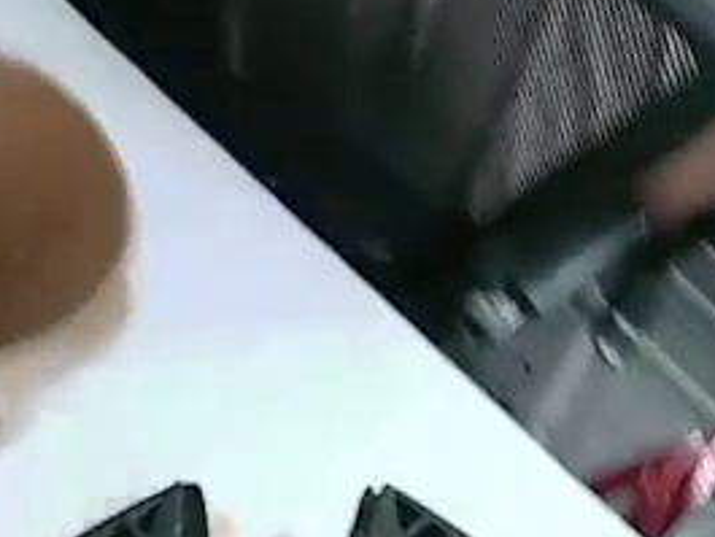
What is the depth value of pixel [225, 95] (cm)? About 81.4 cm from the camera.
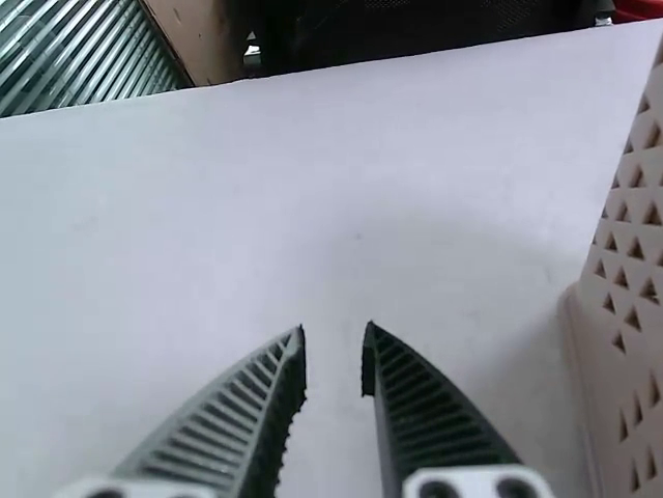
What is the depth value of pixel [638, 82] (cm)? About 26.8 cm from the camera.
